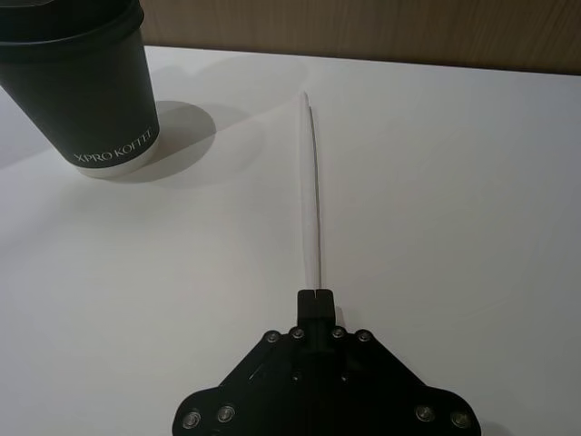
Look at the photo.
Query: Is the straw at x=311, y=181 nearer than 0.42 m to the camera or not? (Y/N)
Result: Y
Query: Is the spot at pixel x=399, y=286 nearer than 0.1 m to the camera or not? (Y/N)
Result: N
Query: Is the spot at pixel x=103, y=181 nearer than 0.2 m to the camera or not? (Y/N)
Result: N
Query: Is the spot at pixel x=491, y=333 nearer than 0.4 m to the camera or not? (Y/N)
Result: Y
Query: Is the spot at pixel x=34, y=142 nearer than 0.5 m to the camera or not? (Y/N)
Result: Y
Query: Is the spot at pixel x=277, y=115 nearer than 0.42 m to the camera or not? (Y/N)
Result: Y
